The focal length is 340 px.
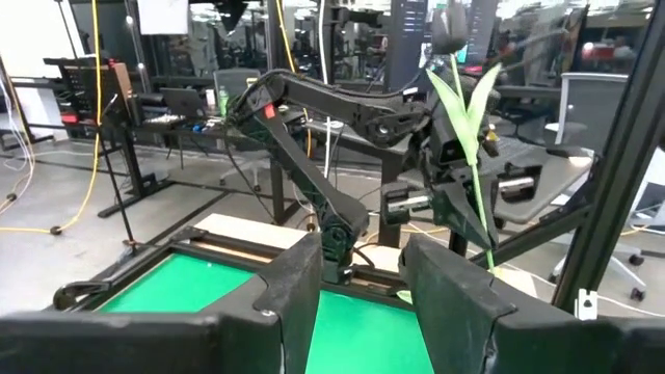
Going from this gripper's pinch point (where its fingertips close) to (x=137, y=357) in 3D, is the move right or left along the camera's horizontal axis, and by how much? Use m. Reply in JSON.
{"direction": "left", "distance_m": 0.032}

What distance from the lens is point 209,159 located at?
12.970 feet

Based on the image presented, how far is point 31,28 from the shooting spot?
3590 mm

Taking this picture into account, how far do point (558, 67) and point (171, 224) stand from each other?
12.404 ft

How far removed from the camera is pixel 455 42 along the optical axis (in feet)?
1.016

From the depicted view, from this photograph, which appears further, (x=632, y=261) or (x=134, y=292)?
(x=632, y=261)

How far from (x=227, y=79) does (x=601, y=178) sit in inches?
99.67

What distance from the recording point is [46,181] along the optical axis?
3.399 m

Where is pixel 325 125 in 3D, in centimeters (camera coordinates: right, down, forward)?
(-3.6, -23.4, 121.4)

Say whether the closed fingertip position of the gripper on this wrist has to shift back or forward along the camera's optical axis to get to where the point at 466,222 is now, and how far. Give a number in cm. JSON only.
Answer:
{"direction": "forward", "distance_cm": 23.9}

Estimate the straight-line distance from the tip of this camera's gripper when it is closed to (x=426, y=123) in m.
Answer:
0.354

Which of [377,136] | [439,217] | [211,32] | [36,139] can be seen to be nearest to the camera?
[439,217]

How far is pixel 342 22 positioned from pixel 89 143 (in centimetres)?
470.0

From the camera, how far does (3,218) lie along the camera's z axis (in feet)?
8.880

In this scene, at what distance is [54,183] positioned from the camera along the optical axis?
10.969 ft

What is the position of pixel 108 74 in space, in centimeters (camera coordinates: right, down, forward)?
(-142.2, -72.5, 208.7)

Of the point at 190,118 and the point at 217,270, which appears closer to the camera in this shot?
the point at 217,270

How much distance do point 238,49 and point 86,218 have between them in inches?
85.32

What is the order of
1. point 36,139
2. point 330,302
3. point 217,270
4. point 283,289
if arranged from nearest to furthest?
1. point 283,289
2. point 330,302
3. point 217,270
4. point 36,139

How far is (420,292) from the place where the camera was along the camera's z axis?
0.323 ft

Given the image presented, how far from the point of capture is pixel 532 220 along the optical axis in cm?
75.3

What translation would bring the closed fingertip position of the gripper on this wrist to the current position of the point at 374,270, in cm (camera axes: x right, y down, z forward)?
(6.3, 13.3, 52.7)

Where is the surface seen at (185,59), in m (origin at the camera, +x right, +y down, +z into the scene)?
(-1.637, -1.420, 3.644)

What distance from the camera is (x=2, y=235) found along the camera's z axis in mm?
2478

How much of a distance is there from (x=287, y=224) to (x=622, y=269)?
6.991ft

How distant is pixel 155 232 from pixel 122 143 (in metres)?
0.859

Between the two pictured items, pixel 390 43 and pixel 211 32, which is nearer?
pixel 390 43
